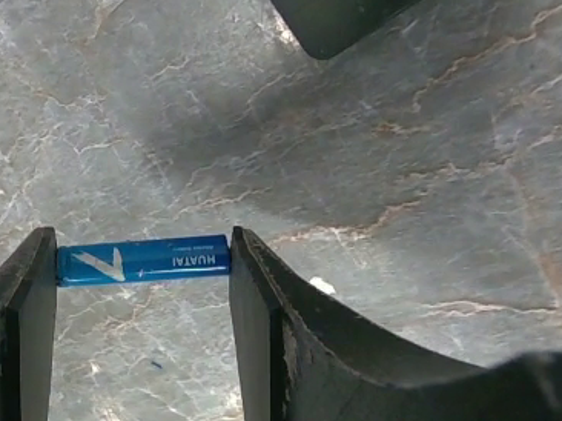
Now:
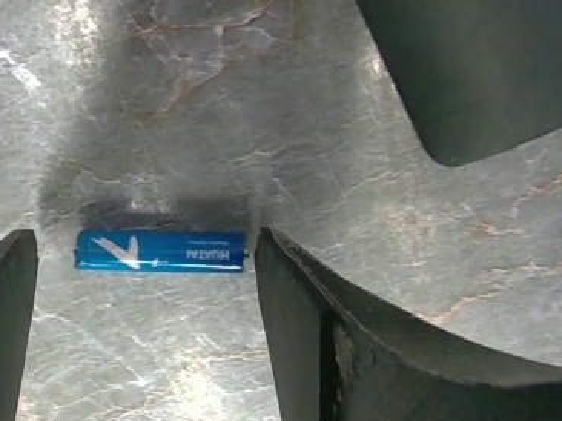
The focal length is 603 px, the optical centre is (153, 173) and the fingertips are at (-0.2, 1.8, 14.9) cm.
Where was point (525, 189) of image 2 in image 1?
[421, 81]
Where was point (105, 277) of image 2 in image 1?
[80, 192]
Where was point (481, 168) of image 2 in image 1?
[368, 61]
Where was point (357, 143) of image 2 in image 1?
[248, 48]
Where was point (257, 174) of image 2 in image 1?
[173, 87]
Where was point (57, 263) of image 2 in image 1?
[46, 181]
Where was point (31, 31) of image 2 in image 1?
out of view
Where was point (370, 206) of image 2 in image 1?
[275, 111]
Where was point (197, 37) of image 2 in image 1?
out of view
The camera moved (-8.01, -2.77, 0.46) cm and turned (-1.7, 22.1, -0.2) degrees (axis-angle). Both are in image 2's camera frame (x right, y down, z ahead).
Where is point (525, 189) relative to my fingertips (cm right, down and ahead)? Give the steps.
In image 1: (421, 81)
Lens distortion: small
With the camera's turn undone = (421, 81) rotated by (1.7, -22.1, 0.2) degrees = (174, 72)
Disparity in x = 174 - 525 = -351 px
Pixels from centre = 174 - 153 = 21 px
Depth = (focal length * move right - pixels from centre * move ahead) / disparity = (603 * (-8.01) - 21 * 0.46) / (-351) = (-4830.03 - 9.66) / (-351) = -4839.69 / (-351) = 13.8 cm
Right of the camera = (x - centre x) * depth / focal length = (525 - 153) * 13.8 / 603 = 8.5 cm
Down from the camera = (y - centre y) * depth / focal length = (189 - 173) * 13.8 / 603 = 0.4 cm
From the fingertips = (right, down, depth) - fingertips = (8.5, 0.4, 13.8) - (-0.2, 1.8, 14.9) = (8.7, -1.4, -1.1) cm
Would the fingertips close on that exact spot? no
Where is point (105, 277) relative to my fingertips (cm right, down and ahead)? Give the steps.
In image 1: (80, 192)
Lens distortion: small
With the camera's turn undone = (80, 192) rotated by (1.7, -22.1, 0.2) degrees = (-181, 174)
Disparity in x = -181 - 105 = -286 px
Pixels from centre = -181 - 153 = -334 px
Depth = (focal length * move right - pixels from centre * move ahead) / disparity = (603 * (-8.01) - (-334) * 0.46) / (-286) = (-4830.03 - (-153.64)) / (-286) = -4676.39 / (-286) = 16.4 cm
Right of the camera = (x - centre x) * depth / focal length = (105 - 153) * 16.4 / 603 = -1.3 cm
Down from the camera = (y - centre y) * depth / focal length = (277 - 173) * 16.4 / 603 = 2.8 cm
From the fingertips = (right, down, depth) - fingertips = (-1.3, 2.8, 16.4) - (-0.2, 1.8, 14.9) = (-1.1, 1.0, 1.5) cm
Would the fingertips close on that exact spot? maybe
